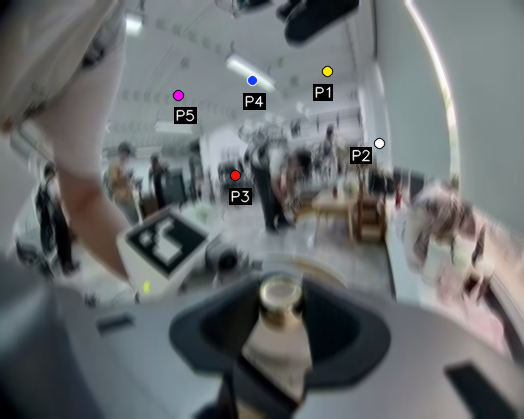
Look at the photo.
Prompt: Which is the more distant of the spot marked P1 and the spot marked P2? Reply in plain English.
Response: Between the spot marked P1 and the spot marked P2, the one lying at greater depth is the spot marked P1.

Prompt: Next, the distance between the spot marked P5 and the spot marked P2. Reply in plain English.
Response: The 3D distance between the spot marked P5 and the spot marked P2 comes to 3.90 m.

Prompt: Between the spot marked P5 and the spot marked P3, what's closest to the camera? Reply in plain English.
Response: When the spot marked P5 and the spot marked P3 are compared by distance to the camera, the closer is the spot marked P5.

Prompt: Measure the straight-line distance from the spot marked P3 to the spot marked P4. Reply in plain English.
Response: The real-world distance between the spot marked P3 and the spot marked P4 is approximately 3.01 m.

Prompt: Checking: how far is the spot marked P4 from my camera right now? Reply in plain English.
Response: Seen from the camera, the spot marked P4 lies at a depth of 2.48 m.

